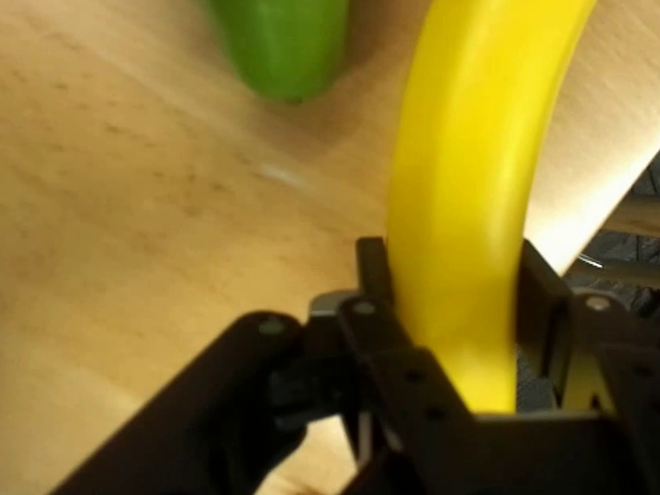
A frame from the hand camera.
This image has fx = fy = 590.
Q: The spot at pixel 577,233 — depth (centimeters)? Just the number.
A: 20.4
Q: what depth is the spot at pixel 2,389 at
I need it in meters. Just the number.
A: 0.191
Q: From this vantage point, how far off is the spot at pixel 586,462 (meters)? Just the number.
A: 0.082
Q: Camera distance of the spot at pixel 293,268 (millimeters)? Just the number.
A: 193
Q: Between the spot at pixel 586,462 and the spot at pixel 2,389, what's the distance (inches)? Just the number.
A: 7.0
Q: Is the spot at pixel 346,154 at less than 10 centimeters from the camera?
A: No.
